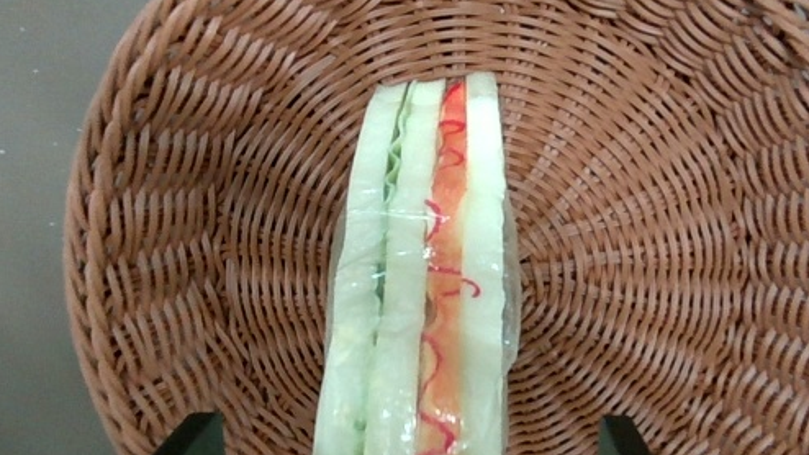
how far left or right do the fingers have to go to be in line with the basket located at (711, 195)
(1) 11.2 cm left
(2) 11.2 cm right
2
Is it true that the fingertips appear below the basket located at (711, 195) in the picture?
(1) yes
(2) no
1
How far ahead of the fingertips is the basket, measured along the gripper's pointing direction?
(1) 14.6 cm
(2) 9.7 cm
2
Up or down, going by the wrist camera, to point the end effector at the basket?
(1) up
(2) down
1
